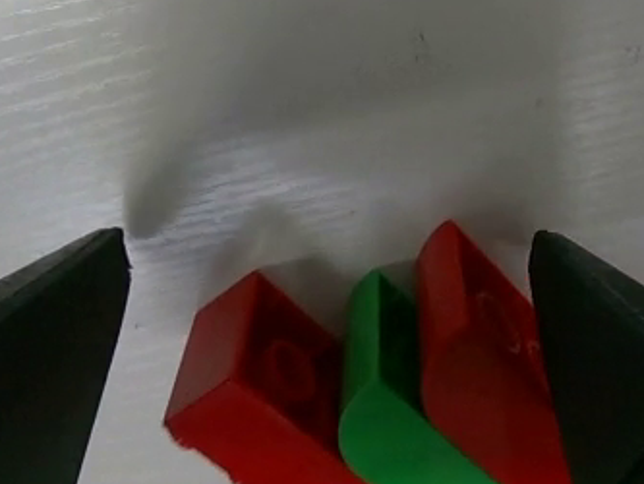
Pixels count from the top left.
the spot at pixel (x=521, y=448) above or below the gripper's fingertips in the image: Below.
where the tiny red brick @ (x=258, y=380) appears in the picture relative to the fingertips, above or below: Below.
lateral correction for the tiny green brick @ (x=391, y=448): Right.
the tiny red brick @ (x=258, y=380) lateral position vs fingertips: Left: 0.01 meters.
